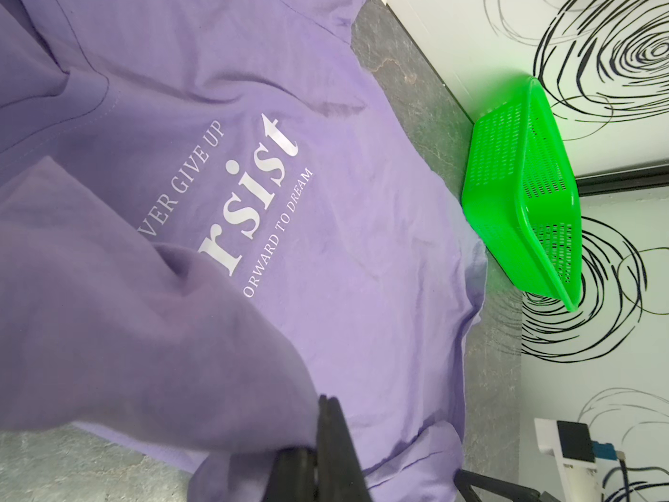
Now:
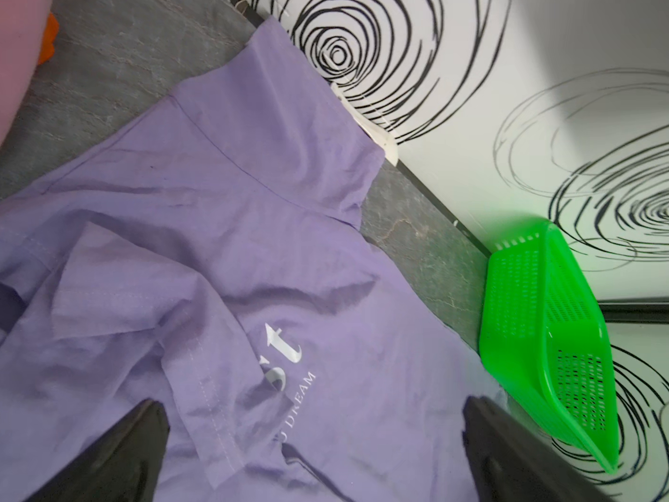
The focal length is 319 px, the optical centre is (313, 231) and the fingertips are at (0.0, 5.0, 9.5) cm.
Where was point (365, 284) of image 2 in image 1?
[355, 107]
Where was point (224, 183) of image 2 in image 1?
out of view
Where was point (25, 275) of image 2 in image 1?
out of view
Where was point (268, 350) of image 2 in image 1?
[266, 139]
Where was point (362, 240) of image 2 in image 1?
[352, 56]
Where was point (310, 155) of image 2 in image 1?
out of view
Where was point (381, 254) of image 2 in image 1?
[371, 79]
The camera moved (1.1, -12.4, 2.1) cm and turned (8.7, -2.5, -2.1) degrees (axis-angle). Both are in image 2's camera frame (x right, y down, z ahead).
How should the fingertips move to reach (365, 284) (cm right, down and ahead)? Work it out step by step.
Same point in image 1: (355, 107)
Lens distortion: small, but non-square pixels can throw off triangulation
Depth ≈ 34.5 cm
Right of the camera ≈ 5.6 cm
Down from the camera ≈ 5.4 cm
From the fingertips = (right, down, depth) − fingertips = (5.6, 5.4, 34.5) − (0.0, 5.0, 9.5) = (5.6, 0.4, 25.0) cm
Is that point where the fingertips would close? no
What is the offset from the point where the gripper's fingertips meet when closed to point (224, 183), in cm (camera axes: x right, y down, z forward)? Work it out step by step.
Same point in image 1: out of view, so can't triangulate
Depth ≈ 25.4 cm
Right of the camera ≈ -7.1 cm
Down from the camera ≈ -3.6 cm
From the fingertips = (right, down, depth) − fingertips = (-7.1, -3.6, 25.4) − (0.0, 5.0, 9.5) = (-7.1, -8.6, 15.9) cm
Is that point where the fingertips would close? no
